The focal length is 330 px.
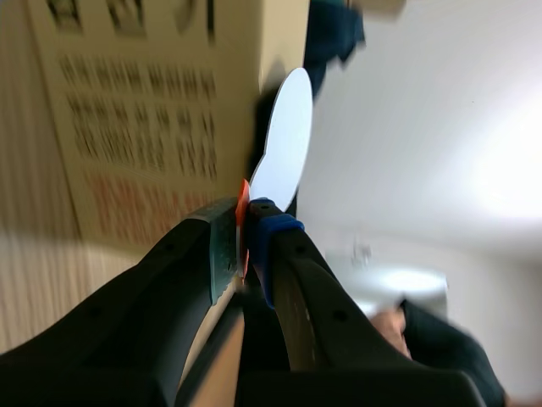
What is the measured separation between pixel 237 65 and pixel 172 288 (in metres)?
0.085

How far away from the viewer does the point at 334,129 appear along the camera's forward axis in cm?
158.5

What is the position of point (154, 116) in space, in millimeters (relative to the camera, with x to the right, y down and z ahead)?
(-52, -36, 141)

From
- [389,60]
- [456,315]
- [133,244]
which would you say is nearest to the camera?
[133,244]

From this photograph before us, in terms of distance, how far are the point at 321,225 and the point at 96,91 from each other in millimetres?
2549

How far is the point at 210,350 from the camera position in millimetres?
507

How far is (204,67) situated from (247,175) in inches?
1.80

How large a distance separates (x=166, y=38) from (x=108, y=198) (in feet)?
0.287

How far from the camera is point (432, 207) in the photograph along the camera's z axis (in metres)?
1.943

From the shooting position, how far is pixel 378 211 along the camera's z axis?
217.8 cm

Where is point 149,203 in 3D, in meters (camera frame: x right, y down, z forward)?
(-0.063, 0.001, 0.163)

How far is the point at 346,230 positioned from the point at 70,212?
2509 millimetres

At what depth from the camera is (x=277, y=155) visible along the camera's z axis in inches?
5.91

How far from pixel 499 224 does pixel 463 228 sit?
0.207 meters

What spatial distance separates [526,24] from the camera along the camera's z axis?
0.945 metres

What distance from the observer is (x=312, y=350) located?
6.2 centimetres

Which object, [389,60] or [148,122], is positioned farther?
[389,60]

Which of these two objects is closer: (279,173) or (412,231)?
(279,173)

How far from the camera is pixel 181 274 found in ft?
0.267

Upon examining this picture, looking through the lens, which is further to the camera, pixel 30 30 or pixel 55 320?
pixel 55 320

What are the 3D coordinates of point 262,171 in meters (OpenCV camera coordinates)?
(-0.006, -0.013, 0.140)

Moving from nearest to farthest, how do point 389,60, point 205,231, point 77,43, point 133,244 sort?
point 205,231 < point 77,43 < point 133,244 < point 389,60

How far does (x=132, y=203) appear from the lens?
0.167m
